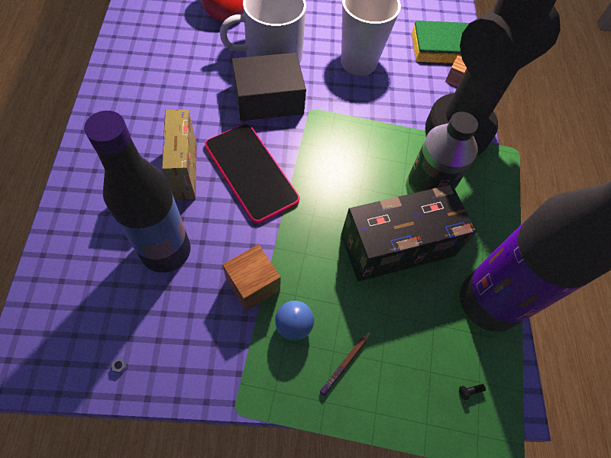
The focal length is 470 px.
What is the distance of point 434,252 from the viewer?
54.9cm

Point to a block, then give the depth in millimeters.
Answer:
(252, 277), 509 millimeters

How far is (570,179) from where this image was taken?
1599 mm

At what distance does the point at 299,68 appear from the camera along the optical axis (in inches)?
25.48

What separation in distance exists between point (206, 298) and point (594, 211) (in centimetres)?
39.3

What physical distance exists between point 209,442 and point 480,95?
1015 millimetres

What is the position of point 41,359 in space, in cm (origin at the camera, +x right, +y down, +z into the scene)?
(-28.1, 14.0, 50.2)

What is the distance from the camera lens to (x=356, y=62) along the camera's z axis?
69.1cm

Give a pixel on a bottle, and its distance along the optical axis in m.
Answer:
(138, 195), 0.418 m

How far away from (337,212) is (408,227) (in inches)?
4.42

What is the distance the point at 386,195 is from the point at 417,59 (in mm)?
253

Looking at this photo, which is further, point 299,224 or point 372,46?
point 372,46

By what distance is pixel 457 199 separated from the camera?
54.3 centimetres

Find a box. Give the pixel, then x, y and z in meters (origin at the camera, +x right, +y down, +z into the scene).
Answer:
(405, 231), at (0.111, 0.003, 0.520)

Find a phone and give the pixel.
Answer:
(252,173)

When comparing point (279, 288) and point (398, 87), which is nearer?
point (279, 288)

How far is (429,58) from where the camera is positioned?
0.729 meters

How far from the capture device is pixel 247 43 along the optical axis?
68.4 centimetres

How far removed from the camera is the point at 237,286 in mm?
504

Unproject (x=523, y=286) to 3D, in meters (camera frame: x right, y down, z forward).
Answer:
(0.204, 0.054, 0.441)

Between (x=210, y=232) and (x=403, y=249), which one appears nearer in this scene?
(x=403, y=249)
